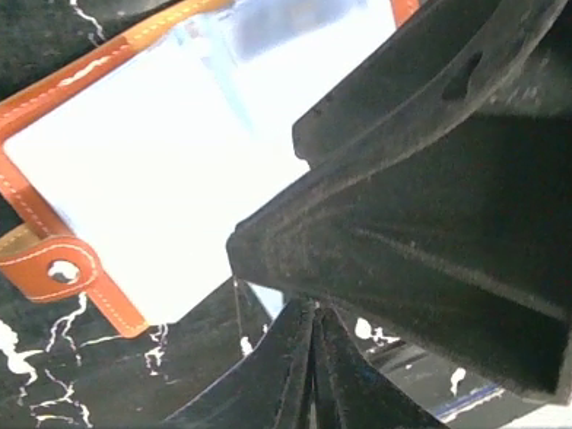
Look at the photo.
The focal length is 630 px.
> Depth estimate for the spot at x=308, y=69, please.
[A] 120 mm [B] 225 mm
B
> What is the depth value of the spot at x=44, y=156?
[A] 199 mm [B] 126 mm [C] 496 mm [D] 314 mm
A
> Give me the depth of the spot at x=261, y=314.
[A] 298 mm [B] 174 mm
A
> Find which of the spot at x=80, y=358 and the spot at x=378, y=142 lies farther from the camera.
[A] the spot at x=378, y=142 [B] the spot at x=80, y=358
B
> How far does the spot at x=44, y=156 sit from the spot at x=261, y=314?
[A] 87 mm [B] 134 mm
B
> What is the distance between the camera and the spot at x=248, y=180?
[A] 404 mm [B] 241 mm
B
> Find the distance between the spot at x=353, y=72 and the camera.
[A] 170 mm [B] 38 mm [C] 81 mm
A
